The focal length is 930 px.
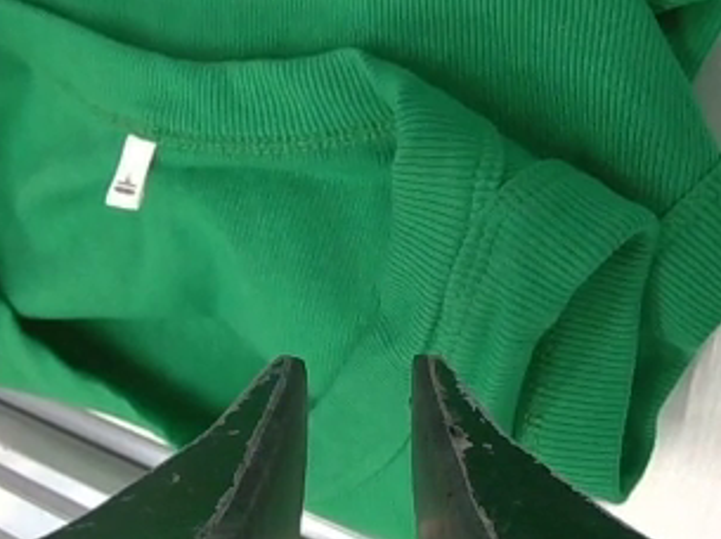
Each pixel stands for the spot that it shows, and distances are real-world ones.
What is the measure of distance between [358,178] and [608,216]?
6.7cm

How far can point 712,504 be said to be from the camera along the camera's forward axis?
22.7 cm

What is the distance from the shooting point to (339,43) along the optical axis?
0.21 m

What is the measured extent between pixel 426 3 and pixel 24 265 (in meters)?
0.17

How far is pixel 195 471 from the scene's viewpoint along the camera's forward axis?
0.10 meters

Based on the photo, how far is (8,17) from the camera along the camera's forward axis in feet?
0.85

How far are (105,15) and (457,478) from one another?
7.71 inches

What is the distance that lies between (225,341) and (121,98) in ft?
0.27

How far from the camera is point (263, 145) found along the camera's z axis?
0.718ft

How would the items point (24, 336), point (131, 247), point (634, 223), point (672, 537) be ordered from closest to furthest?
point (634, 223) < point (672, 537) < point (131, 247) < point (24, 336)

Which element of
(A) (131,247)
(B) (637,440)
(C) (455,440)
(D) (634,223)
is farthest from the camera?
(A) (131,247)

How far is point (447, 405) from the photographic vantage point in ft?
0.39

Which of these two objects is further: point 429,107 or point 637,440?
point 637,440

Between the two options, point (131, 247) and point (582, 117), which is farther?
point (131, 247)

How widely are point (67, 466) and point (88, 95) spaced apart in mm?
164

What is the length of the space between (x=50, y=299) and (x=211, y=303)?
0.198ft

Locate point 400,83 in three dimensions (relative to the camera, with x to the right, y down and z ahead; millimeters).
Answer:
(8, -38, 190)

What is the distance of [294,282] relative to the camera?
0.23 metres

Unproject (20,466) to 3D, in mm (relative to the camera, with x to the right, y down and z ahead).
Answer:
(-133, 77, 365)

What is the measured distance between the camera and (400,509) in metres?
0.24

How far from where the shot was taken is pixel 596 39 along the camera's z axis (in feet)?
0.60

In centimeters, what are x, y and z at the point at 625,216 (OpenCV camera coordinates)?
(5.1, -1.0, 17.8)
